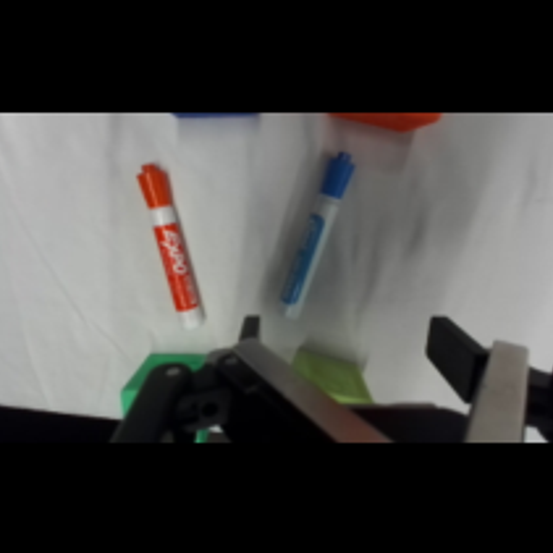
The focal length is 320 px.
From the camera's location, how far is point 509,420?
0.075 meters

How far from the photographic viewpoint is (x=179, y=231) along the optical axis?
0.229 m

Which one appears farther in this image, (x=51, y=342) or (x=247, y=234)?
(x=51, y=342)

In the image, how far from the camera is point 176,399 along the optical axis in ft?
0.301

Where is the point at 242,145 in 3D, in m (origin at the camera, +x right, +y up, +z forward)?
(-0.023, 0.090, 0.220)

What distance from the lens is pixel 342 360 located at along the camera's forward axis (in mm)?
265

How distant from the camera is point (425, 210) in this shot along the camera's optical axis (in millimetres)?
233

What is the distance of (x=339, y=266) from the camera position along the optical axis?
0.802 ft

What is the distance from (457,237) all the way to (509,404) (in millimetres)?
187

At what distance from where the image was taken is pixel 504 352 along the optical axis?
0.348 ft

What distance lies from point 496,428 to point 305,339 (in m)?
0.193

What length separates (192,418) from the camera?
0.323 feet

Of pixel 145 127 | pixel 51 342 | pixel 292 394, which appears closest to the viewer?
pixel 292 394

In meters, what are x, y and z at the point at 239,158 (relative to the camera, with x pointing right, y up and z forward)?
(-0.025, 0.082, 0.222)

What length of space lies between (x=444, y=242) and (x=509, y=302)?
7.9 centimetres

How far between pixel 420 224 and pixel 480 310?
0.092m

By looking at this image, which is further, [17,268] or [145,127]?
[17,268]
